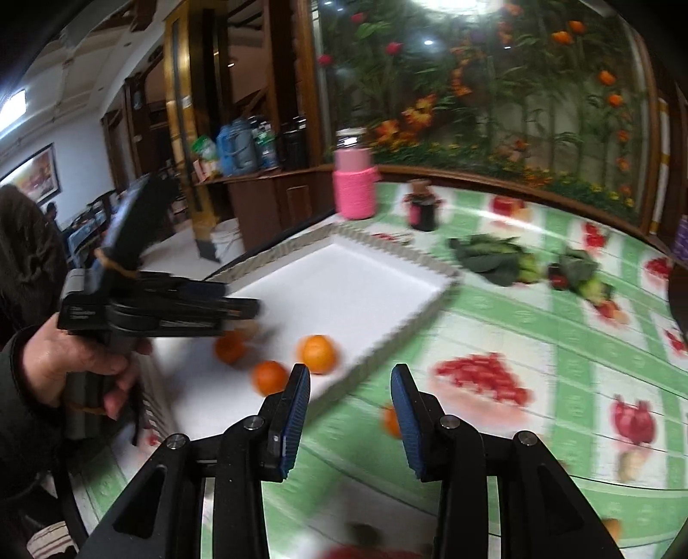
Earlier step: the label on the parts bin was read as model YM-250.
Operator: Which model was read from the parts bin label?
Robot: YM-250
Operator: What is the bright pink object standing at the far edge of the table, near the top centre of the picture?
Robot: It is a pink bottle or flask-like container.
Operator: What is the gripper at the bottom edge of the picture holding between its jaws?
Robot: Nothing, its jaws are open
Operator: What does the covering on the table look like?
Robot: It is a green and white checked tablecloth printed with pictures of fruit and vegetables.
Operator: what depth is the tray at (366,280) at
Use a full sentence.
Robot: The tray at (366,280) has a depth from the camera of 331 millimeters.
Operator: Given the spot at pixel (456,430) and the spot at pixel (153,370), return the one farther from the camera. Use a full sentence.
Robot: Of the spot at pixel (456,430) and the spot at pixel (153,370), the more remote from the camera is the spot at pixel (153,370).
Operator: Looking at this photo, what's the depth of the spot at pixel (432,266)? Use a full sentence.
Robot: The z-distance from the camera to the spot at pixel (432,266) is 304 millimeters.
